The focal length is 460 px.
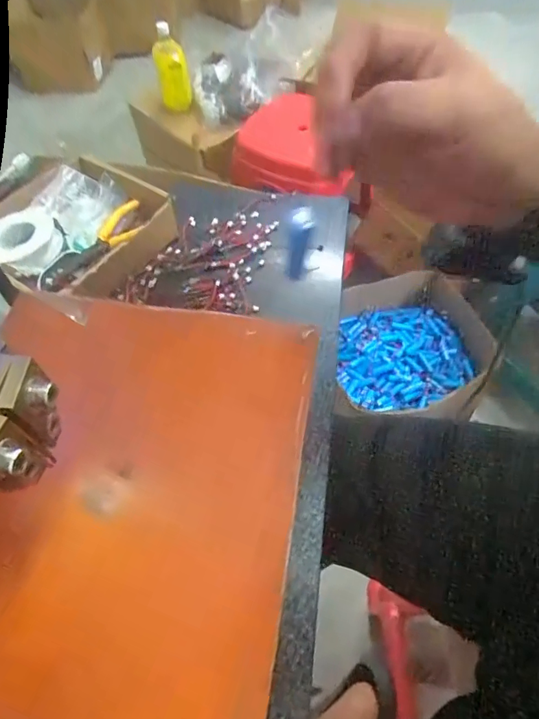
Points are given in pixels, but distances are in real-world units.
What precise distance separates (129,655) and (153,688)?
1.8cm

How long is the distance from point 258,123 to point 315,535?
875 millimetres

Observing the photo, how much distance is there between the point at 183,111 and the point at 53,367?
3.503 ft

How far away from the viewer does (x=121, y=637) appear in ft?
0.70

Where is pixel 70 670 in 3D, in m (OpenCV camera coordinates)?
(-0.086, 0.134, 0.199)

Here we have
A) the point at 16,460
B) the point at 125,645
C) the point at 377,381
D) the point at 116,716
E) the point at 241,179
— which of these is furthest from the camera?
the point at 241,179

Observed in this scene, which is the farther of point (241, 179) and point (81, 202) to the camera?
point (241, 179)

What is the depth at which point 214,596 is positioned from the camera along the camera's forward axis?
0.780ft

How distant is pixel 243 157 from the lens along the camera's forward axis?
3.394 feet

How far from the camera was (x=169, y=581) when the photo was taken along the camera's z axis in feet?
0.77

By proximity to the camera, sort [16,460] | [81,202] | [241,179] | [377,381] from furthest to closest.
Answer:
[241,179] > [377,381] > [81,202] > [16,460]

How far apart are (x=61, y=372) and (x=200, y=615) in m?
0.16

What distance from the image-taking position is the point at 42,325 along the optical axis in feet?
0.96

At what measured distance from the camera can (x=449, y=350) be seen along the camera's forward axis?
1006mm

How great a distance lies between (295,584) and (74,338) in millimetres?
217

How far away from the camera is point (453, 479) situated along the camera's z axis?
17.95 inches

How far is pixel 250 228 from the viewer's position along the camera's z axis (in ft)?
1.63

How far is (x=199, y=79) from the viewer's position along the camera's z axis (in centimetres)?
126.3

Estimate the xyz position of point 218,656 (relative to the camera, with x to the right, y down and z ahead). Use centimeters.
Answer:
(-2.4, 14.0, 21.9)

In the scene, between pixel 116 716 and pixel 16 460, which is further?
pixel 116 716

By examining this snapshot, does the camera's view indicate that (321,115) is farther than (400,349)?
No

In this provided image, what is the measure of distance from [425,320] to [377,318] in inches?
4.14

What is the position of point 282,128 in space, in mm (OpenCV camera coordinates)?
(25, -465, 933)
